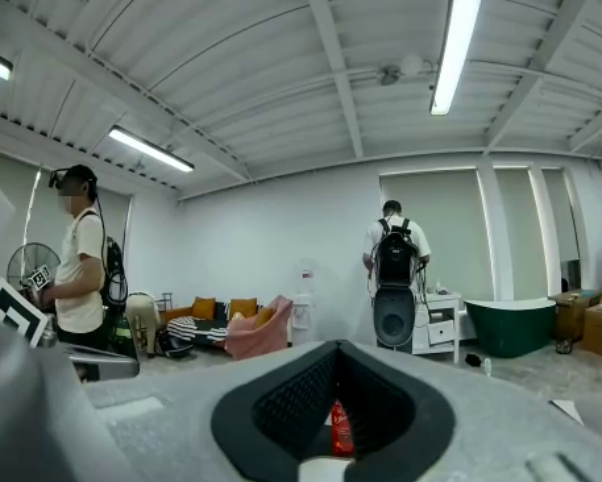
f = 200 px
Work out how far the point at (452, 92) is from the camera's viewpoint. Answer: 115 cm
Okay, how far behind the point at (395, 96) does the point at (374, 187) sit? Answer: 102 cm
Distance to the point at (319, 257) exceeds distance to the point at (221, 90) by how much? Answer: 113 cm
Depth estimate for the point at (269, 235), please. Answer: 322 cm
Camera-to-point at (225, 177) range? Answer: 355 cm
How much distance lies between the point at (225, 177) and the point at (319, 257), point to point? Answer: 226 cm
